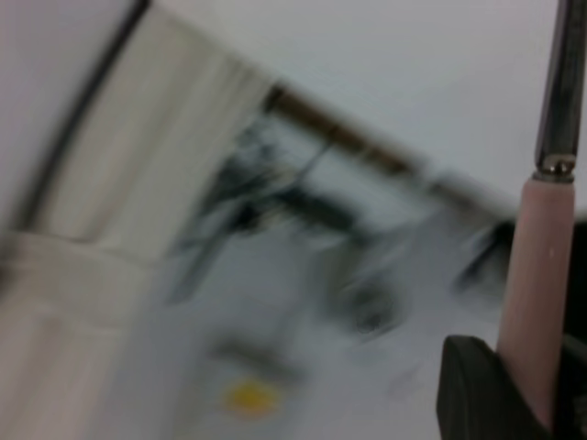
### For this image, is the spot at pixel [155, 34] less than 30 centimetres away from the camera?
No.

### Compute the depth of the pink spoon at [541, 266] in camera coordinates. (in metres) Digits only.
0.114

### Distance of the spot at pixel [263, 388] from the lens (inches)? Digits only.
109.9

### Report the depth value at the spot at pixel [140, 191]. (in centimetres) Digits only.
72.7

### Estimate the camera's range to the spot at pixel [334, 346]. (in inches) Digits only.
109.6

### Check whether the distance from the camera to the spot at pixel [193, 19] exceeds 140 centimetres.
No.

